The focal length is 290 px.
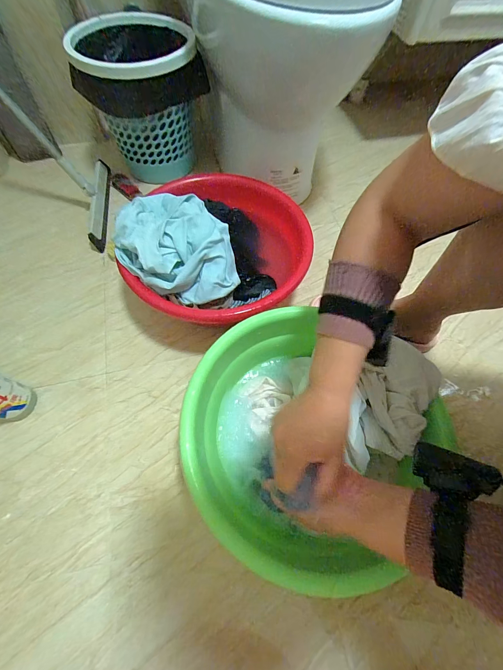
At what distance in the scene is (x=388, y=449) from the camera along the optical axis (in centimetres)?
40.5

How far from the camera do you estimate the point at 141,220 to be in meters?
0.494

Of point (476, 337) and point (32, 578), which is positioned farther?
point (476, 337)

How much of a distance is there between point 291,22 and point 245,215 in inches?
11.84

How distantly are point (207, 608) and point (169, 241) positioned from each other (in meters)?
0.547

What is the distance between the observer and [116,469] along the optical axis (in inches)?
19.08

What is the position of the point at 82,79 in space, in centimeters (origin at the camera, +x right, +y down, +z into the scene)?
(-34.7, -52.5, 59.5)

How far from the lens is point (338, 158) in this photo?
85.7 centimetres

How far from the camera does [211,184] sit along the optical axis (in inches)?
24.61

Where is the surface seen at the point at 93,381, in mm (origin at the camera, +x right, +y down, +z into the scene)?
(-296, 87, 547)

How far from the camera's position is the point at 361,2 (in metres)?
0.398

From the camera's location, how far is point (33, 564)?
0.423 meters

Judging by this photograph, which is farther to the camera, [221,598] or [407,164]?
[221,598]

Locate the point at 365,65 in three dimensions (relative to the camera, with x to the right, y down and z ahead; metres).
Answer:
(0.201, -0.476, 0.515)

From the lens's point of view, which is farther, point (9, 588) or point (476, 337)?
point (476, 337)

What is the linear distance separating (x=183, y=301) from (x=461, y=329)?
22.74 inches

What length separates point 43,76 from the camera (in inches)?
28.25

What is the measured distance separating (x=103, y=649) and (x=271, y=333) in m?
0.489

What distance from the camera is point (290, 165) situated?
33.85 inches

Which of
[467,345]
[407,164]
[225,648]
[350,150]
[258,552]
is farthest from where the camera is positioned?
[350,150]

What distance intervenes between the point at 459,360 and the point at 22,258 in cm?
97.2

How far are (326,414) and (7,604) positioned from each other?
0.508m

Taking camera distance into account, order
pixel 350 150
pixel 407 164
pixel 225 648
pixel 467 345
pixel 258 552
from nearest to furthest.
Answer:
pixel 407 164
pixel 258 552
pixel 225 648
pixel 467 345
pixel 350 150
